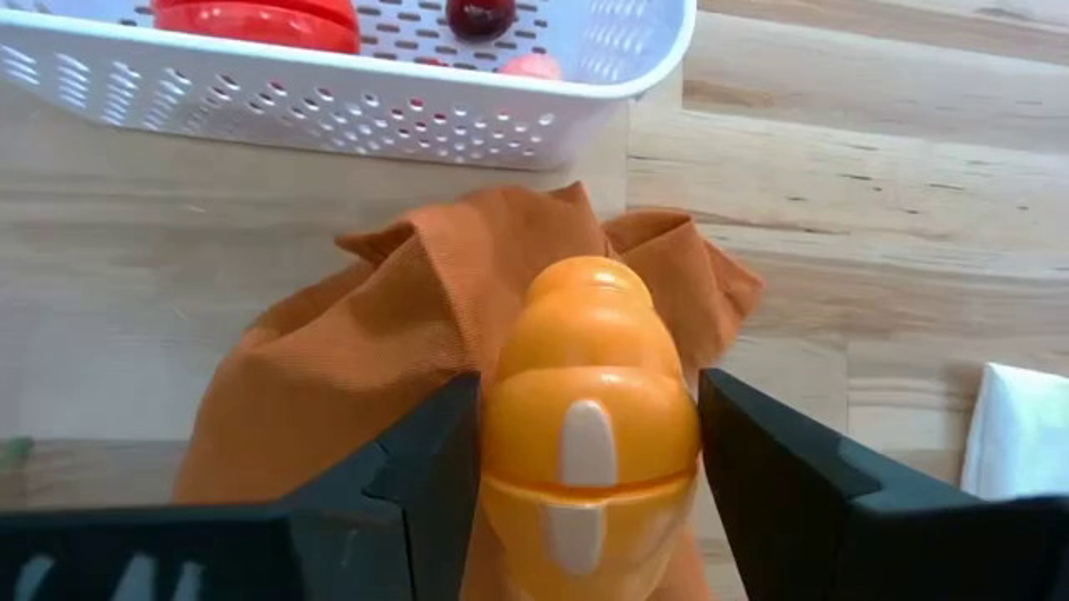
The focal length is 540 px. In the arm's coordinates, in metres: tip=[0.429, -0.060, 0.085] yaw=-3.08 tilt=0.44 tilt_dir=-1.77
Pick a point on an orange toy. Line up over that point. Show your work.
Orange toy: pixel (588, 409)
Spot straight below the gripper: (598, 392)
Error right in the image ≈ -0.006 m
Error up in the image ≈ -0.001 m
Image right, in the arm's axes = (cos(yaw), sin(yaw)) = (cos(-3.08), sin(-3.08)) = (-0.998, -0.062)
Image up, in the arm's axes = (-sin(yaw), cos(yaw)) = (0.062, -0.998)
Move = error right · image right + error up · image up = -0.006 · (-0.998, -0.062) + (-0.001) · (0.062, -0.998) = (0.006, 0.001) m
Target = tip + move = (0.429, -0.060) + (0.006, 0.001) = (0.435, -0.059) m
Distance to move = √(0.006² + 0.001²) = 0.006 m
Lined up before the move (within 0.02 m)? 0.006 < 0.02, so yes
